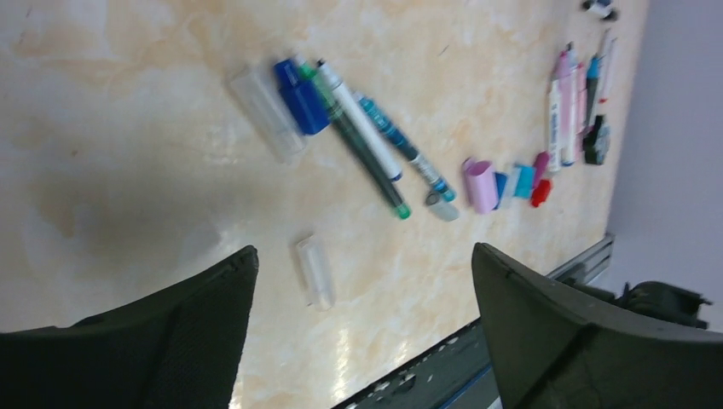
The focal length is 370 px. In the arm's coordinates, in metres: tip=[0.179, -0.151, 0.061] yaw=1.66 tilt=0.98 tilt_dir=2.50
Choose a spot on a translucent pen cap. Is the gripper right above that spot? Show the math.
Translucent pen cap: at (251, 84)
Going straight down, the gripper lands at: (293, 227)
Gap right in the image ≈ -0.024 m
Gap up in the image ≈ 0.066 m
Image right, in the arm's axes = (cos(yaw), sin(yaw)) = (cos(1.66), sin(1.66)) = (-0.089, 0.996)
Image up, in the arm's axes = (-sin(yaw), cos(yaw)) = (-0.996, -0.089)
Move = gap right * image right + gap up * image up = -0.024 * (-0.089, 0.996) + 0.066 * (-0.996, -0.089) = (-0.064, -0.030) m
Goal = tip + move = (0.179, -0.151) + (-0.064, -0.030) = (0.115, -0.181) m
Length of the move = sqrt((-0.064)^2 + (-0.030)^2) = 0.071 m
Lined up (within 0.02 m)? 0.071 >= 0.02, so no
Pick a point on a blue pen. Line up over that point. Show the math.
Blue pen: at (387, 129)
Going straight down, the gripper lands at: (293, 227)
Gap right in the image ≈ 0.058 m
Gap up in the image ≈ 0.049 m
Image right, in the arm's axes = (cos(yaw), sin(yaw)) = (cos(1.66), sin(1.66)) = (-0.089, 0.996)
Image up, in the arm's axes = (-sin(yaw), cos(yaw)) = (-0.996, -0.089)
Move = gap right * image right + gap up * image up = 0.058 * (-0.089, 0.996) + 0.049 * (-0.996, -0.089) = (-0.054, 0.053) m
Goal = tip + move = (0.179, -0.151) + (-0.054, 0.053) = (0.125, -0.098) m
Length of the move = sqrt((-0.054)^2 + 0.053^2) = 0.076 m
Already lined up (within 0.02 m)? 0.076 >= 0.02, so no
